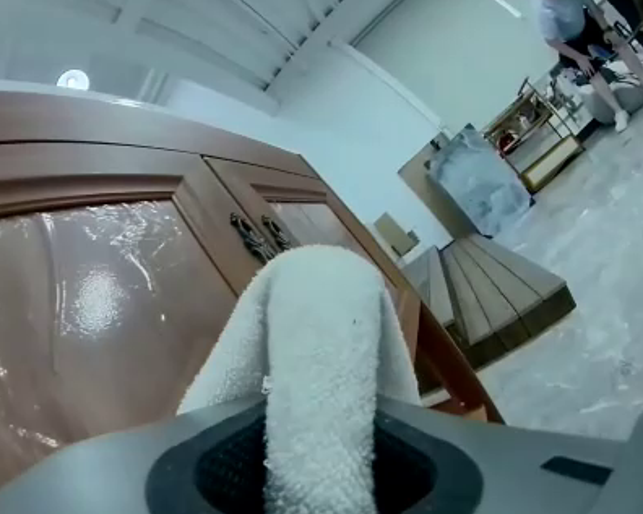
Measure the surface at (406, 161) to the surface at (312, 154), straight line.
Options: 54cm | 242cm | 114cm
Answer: 114cm
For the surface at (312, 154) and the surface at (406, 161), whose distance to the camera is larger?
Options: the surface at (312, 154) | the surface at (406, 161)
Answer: the surface at (312, 154)
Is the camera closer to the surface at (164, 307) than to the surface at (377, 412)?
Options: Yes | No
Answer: No
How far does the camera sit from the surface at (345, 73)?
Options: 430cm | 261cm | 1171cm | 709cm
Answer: 261cm
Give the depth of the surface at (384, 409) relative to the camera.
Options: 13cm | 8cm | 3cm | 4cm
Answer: 8cm
